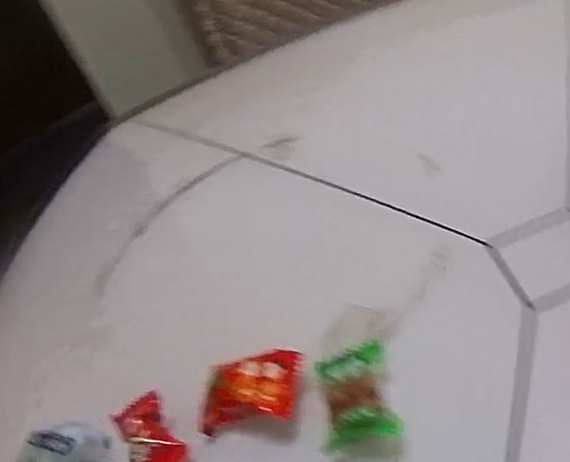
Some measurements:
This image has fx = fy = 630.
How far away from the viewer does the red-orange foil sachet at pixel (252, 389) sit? Approximately 25 centimeters.
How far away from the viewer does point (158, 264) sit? Approximately 38 centimeters.
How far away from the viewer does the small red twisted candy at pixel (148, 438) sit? Approximately 25 centimeters.
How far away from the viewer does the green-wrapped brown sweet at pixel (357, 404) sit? Approximately 23 centimeters.
